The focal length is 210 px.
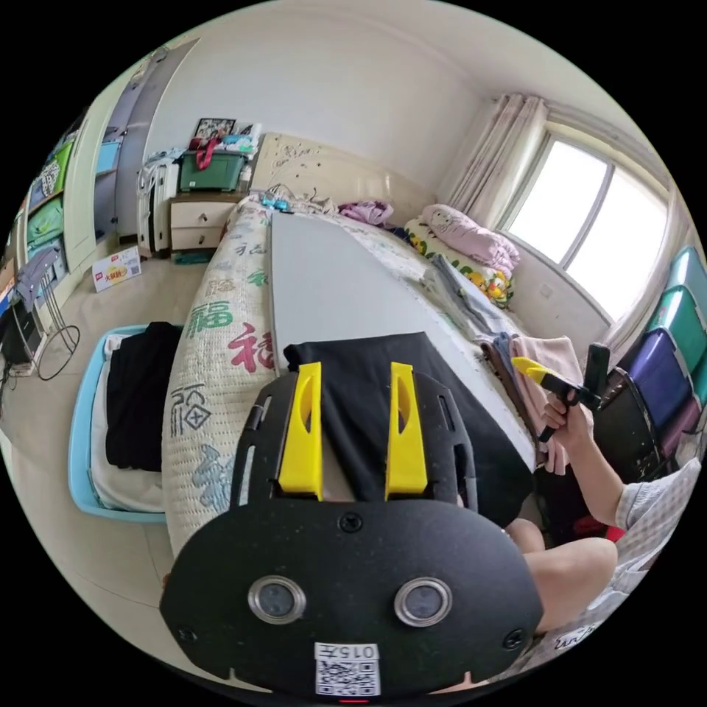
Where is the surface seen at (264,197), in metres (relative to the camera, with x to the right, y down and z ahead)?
(-0.641, -1.137, 1.089)

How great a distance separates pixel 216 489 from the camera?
0.153m

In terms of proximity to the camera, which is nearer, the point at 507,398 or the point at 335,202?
the point at 507,398

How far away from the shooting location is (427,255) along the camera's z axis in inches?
55.15

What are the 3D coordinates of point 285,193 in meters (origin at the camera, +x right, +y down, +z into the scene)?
(-0.526, -1.244, 1.192)

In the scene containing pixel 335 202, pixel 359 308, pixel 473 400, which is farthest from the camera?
pixel 335 202

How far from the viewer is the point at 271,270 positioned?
469mm

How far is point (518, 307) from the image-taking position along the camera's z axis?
1.418m

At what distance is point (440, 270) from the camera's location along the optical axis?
0.759 meters

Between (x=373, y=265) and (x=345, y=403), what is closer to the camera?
(x=345, y=403)

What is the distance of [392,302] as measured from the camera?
56.2 centimetres

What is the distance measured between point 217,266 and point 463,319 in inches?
30.91

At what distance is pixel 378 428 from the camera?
23.2cm

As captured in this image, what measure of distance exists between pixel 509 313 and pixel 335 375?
1771 millimetres

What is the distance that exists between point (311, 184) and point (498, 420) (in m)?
2.084

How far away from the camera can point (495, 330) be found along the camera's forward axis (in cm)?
63.1

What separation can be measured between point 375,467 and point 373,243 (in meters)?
1.229

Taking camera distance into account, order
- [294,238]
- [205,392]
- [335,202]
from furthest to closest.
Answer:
[335,202]
[294,238]
[205,392]

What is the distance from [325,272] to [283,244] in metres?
0.231

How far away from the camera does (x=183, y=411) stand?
19.9 centimetres

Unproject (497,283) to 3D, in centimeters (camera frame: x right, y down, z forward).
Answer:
(98.9, -53.6, 118.5)

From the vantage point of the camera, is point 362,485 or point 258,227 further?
point 258,227

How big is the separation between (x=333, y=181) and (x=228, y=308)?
1.884 meters
